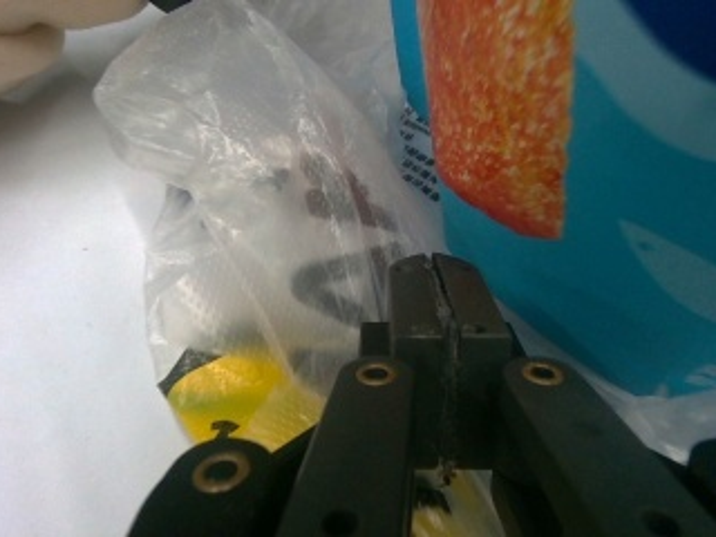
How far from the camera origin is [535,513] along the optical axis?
0.061 meters

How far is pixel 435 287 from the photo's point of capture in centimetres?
9.3

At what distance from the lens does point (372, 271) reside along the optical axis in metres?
0.121

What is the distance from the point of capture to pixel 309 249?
12.7 cm

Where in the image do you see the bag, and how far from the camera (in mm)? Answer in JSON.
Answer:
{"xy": [240, 191], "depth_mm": 135}

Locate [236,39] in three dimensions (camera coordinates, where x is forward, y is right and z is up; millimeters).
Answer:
(148, -36, 69)

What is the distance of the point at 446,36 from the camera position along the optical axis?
0.298 feet

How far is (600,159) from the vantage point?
2.78 inches

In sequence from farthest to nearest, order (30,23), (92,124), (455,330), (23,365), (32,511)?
(92,124), (30,23), (23,365), (32,511), (455,330)

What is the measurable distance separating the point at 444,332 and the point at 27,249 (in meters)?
0.155

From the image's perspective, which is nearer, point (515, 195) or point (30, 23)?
point (515, 195)

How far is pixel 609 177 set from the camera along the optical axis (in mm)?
71

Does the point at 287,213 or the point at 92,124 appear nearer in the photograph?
the point at 287,213

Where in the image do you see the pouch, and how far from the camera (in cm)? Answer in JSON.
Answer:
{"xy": [685, 224], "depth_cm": 6.7}

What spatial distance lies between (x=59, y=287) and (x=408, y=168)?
0.116 m

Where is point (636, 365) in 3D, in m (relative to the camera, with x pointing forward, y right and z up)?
(0.085, 0.050, -0.018)

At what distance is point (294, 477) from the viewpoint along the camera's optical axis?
6.4 centimetres

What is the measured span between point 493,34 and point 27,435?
0.483 ft
